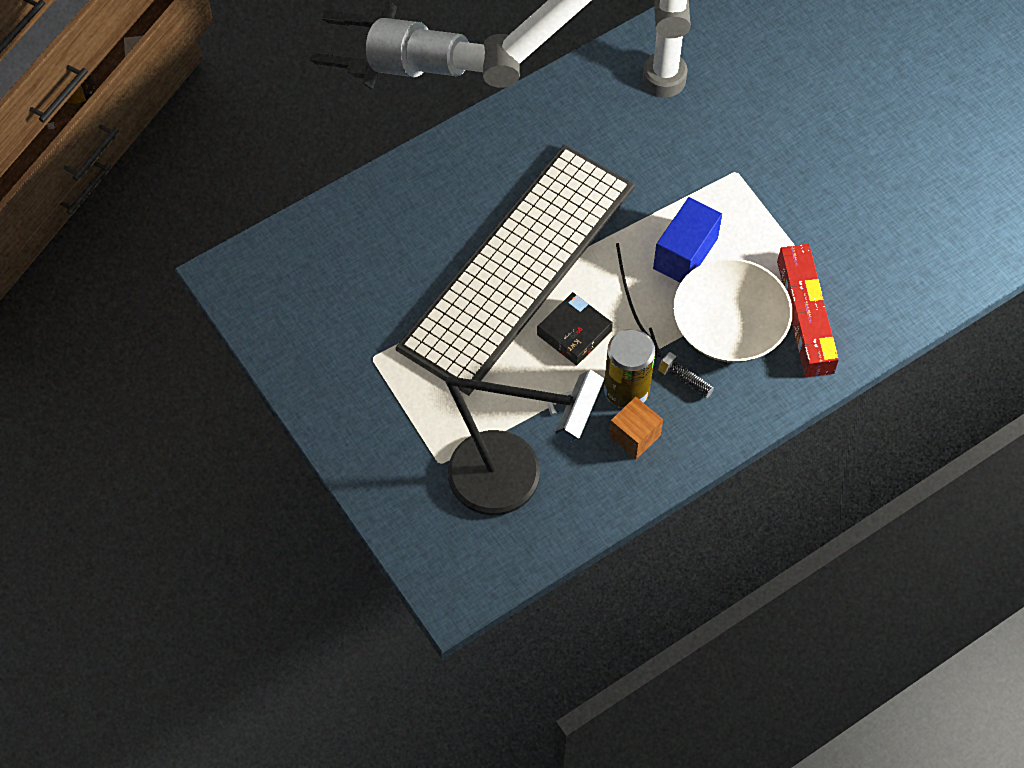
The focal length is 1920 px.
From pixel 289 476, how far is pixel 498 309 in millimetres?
723

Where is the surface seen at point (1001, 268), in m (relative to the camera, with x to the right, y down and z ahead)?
(0.727, -0.172, 2.857)

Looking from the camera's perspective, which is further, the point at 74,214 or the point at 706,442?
the point at 74,214

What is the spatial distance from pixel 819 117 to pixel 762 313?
14.78 inches

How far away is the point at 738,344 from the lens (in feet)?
9.151

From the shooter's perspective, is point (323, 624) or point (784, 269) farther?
point (323, 624)

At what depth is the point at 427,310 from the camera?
9.197 ft

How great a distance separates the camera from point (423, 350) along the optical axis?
109.00 inches

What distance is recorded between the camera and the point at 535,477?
8.771ft

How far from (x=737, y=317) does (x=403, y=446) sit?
525mm

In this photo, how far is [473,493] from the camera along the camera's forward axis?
8.733 feet

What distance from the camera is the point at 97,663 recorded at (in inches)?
125.95

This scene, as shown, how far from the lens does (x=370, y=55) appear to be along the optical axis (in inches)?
110.97

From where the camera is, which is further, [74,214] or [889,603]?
[74,214]

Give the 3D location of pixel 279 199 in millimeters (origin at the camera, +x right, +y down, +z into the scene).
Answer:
(-439, -348, 3631)

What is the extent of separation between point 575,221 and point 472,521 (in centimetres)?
50.4

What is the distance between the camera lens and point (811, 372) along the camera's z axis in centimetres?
275.6

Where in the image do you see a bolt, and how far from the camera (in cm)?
(684, 374), 274.7 cm
